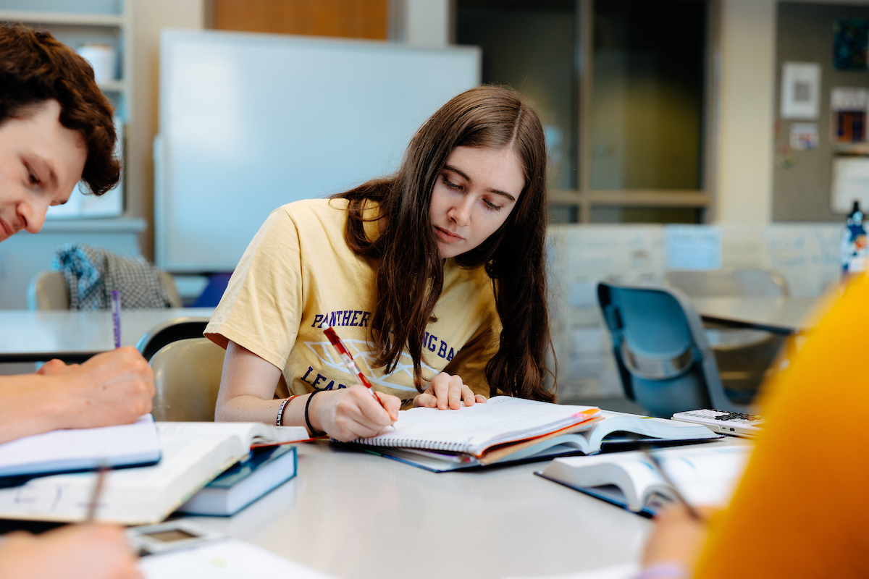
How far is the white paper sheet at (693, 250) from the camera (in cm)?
469.5
